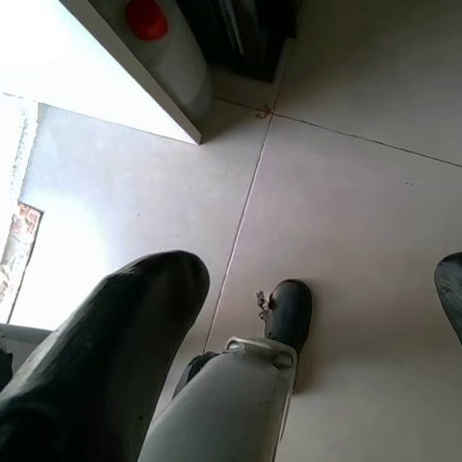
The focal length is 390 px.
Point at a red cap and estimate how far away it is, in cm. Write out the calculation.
Position in the image: (148, 18)
Edges: (126, 20), (167, 20)
Apparent size = 167 - 126 = 41 px
Actual size ≈ 4.8 cm
Distance from the camera = focal length · actual size / apparent size = 390 · 4.8 / 41 = 45.7 cm
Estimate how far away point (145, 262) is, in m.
0.082
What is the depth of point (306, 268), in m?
0.690
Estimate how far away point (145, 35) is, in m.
0.451
